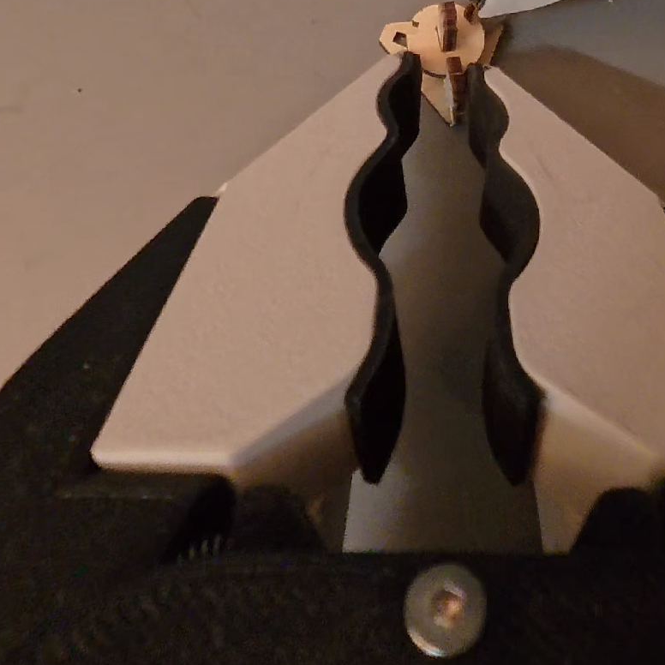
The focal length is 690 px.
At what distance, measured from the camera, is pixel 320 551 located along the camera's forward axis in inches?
2.67

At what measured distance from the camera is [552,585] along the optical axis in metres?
0.056

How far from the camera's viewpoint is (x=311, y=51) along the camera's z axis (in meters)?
0.155

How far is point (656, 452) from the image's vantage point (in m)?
0.066

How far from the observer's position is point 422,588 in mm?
58

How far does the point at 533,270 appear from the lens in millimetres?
83
